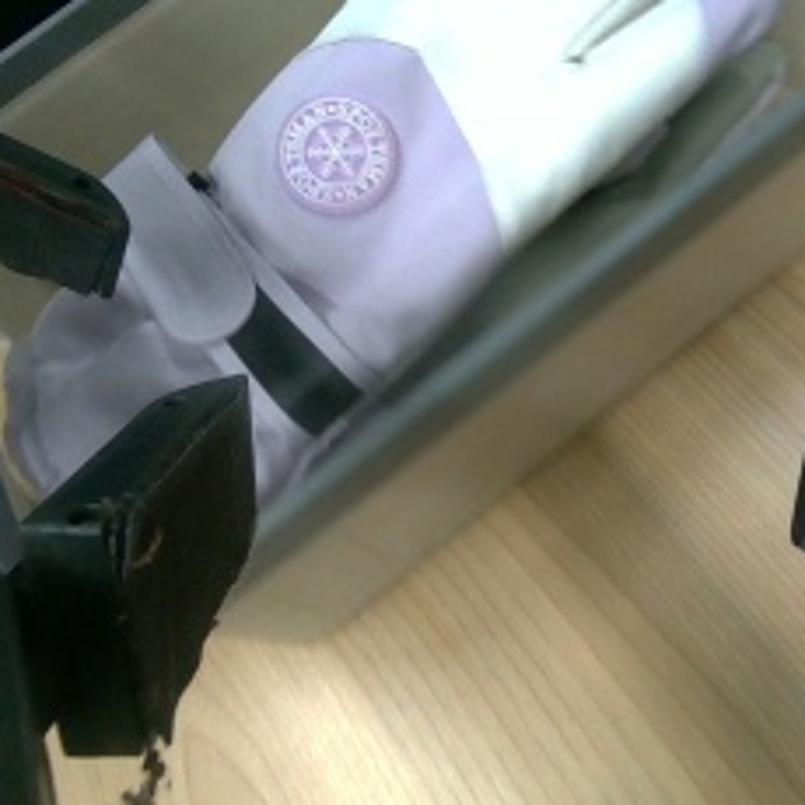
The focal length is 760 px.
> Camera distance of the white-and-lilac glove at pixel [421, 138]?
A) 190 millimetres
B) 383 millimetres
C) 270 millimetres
A)
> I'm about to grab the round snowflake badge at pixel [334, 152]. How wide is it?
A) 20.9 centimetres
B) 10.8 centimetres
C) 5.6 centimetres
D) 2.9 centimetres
D)
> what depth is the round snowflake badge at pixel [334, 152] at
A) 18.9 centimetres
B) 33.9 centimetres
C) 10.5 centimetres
A)
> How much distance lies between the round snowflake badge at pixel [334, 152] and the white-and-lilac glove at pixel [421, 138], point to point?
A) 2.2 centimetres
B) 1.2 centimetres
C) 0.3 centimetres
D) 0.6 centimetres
A)
